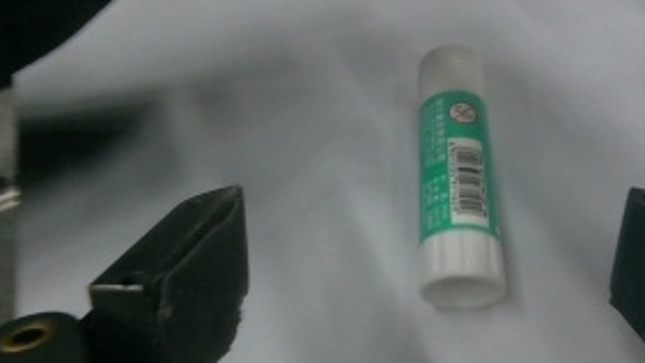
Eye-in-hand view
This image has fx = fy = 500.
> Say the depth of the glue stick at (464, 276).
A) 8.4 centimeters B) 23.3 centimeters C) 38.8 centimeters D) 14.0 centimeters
D
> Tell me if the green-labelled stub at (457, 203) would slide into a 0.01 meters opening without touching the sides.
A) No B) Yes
A
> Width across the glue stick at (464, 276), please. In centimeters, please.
2.2 centimeters.
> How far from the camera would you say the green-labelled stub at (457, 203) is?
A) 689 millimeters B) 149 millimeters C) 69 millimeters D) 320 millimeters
B
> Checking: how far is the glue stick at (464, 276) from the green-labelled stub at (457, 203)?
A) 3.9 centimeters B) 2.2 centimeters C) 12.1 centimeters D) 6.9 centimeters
B
